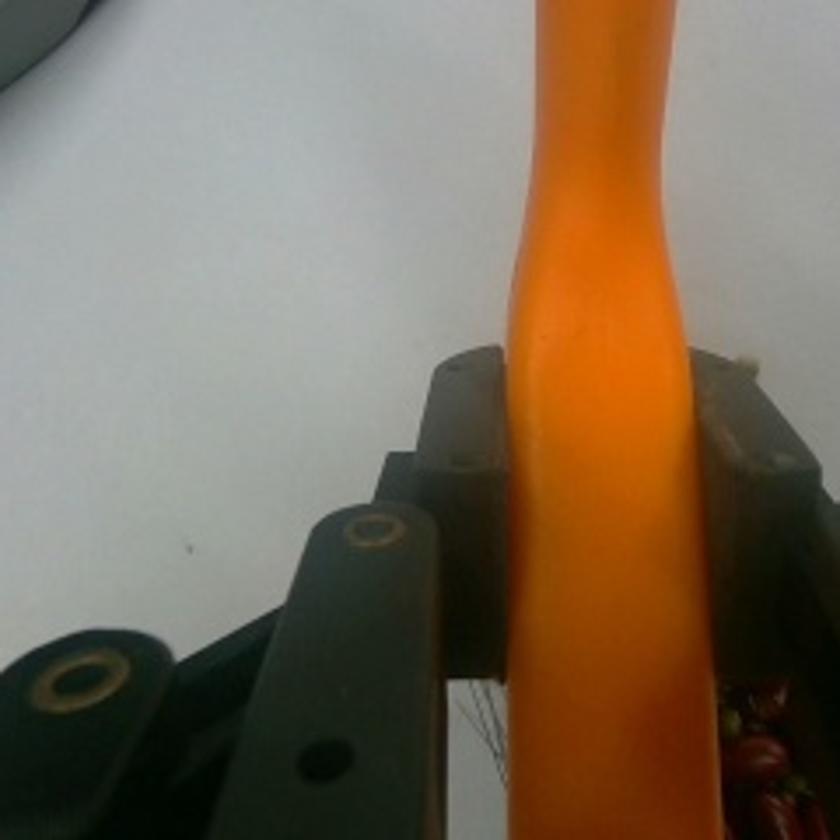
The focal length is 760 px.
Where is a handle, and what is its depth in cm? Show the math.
Position in the image: (603, 526)
Endpoints: (509, 420), (694, 420)
Apparent span = 694 - 509 = 185 px
Real span ≈ 1.9 cm
Distance from the camera = focal length * real span / apparent span = 760 * 1.9 / 185 = 7.8 cm
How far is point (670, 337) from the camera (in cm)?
7.7
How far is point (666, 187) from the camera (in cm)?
16.7
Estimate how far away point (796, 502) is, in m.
0.070
